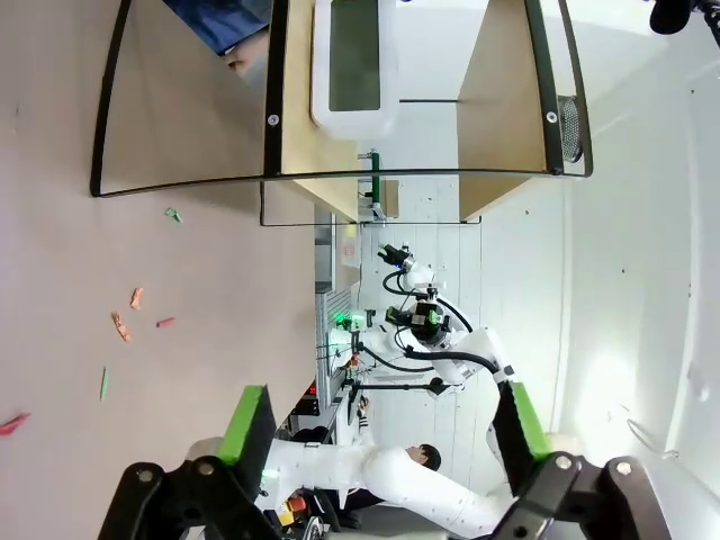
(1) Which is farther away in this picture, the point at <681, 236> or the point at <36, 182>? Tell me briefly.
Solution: The point at <681, 236>, it's more distant.
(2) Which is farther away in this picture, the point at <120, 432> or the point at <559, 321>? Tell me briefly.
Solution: The point at <559, 321>, it's more distant.
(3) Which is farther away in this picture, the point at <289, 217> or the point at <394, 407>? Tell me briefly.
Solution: The point at <394, 407>, it's more distant.
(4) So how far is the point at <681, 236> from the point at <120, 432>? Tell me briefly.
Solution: Around 8.4 feet.
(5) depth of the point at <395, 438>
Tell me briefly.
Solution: Its depth is about 12.1 feet.
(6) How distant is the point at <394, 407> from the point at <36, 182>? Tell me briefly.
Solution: ~12.3 feet
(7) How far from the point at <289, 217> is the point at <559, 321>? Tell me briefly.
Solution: The distance is about 10.6 feet.
